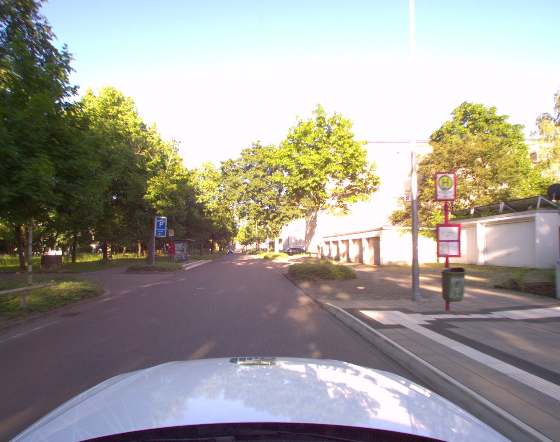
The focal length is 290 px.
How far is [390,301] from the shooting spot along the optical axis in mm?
8090

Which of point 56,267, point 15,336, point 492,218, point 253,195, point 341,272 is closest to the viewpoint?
point 15,336

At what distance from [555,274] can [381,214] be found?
3340 centimetres

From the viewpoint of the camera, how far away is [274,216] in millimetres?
39028

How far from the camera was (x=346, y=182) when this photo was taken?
16.1 m

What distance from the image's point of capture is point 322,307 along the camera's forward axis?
7831mm

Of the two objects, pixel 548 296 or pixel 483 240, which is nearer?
pixel 548 296

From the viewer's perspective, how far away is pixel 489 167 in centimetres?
2696

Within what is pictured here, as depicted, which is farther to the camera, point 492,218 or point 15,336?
point 492,218

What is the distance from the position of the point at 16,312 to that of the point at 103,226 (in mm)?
14738

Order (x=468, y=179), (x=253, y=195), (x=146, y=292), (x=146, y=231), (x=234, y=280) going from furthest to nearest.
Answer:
1. (x=253, y=195)
2. (x=146, y=231)
3. (x=468, y=179)
4. (x=234, y=280)
5. (x=146, y=292)

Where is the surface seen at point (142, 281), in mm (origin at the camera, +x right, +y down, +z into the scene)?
(-7344, 3164, 14265)

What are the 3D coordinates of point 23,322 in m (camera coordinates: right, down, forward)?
(-5.95, 2.30, 5.82)

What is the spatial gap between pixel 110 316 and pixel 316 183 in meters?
9.69

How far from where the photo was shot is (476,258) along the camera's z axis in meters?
16.8

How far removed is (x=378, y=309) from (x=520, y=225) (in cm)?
1151

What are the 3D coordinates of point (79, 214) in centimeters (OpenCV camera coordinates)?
(-690, -23, 917)

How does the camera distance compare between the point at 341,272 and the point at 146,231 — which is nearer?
the point at 341,272

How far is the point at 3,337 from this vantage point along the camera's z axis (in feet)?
16.5

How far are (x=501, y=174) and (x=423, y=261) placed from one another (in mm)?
10291

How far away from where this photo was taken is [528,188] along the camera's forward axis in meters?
26.5

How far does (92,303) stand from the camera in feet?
27.2

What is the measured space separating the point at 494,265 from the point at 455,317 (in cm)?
1113
